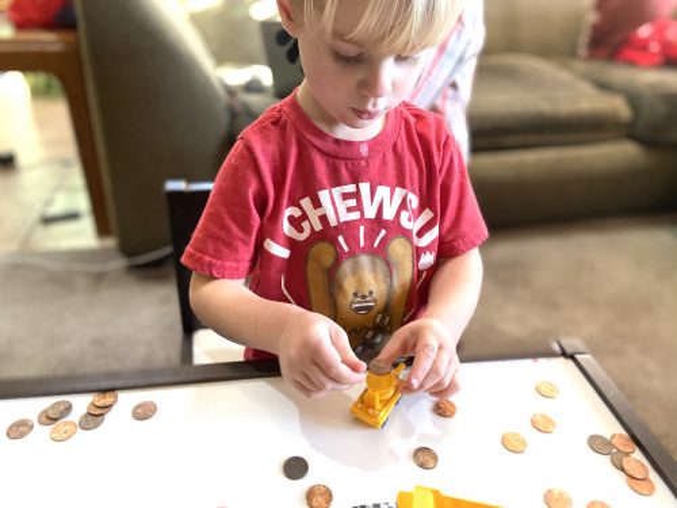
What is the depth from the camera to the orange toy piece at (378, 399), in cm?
53.2
